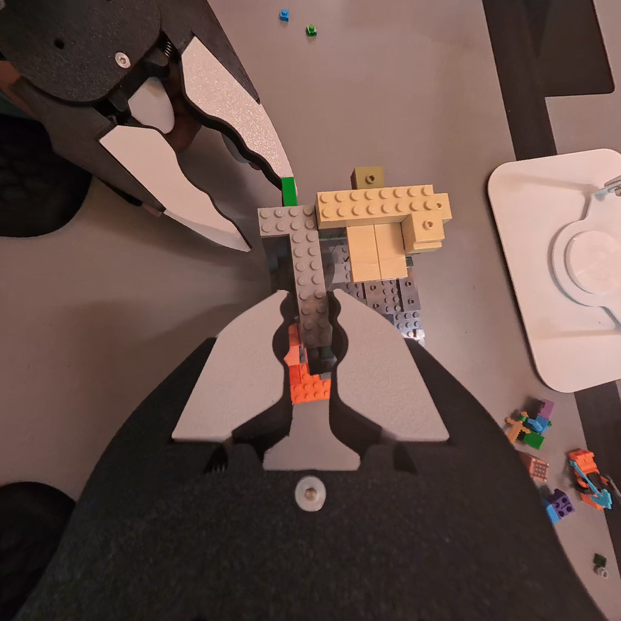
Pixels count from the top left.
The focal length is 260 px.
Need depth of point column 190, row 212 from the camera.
15.5 centimeters
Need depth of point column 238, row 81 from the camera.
14.6 centimeters
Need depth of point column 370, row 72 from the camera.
25.6 centimeters
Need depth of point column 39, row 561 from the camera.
17.4 centimeters
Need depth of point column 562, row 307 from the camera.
24.9 centimeters
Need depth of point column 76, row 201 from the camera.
21.1 centimeters
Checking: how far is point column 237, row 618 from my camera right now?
3.6 centimeters
